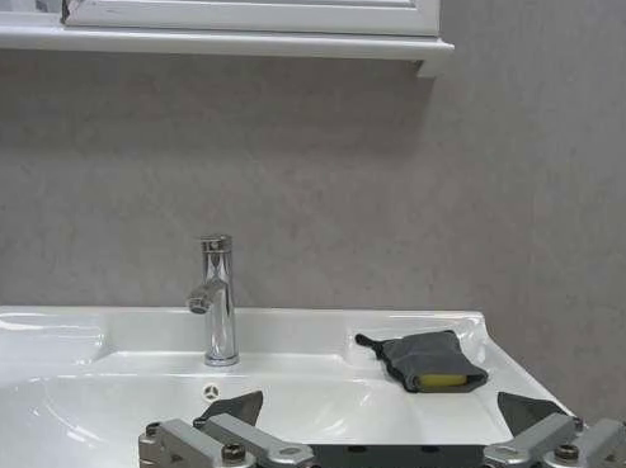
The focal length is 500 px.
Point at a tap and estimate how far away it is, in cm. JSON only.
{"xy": [212, 297], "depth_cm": 64.4}
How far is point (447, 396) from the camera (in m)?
0.629
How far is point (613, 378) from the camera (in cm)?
84.5
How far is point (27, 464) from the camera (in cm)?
57.8
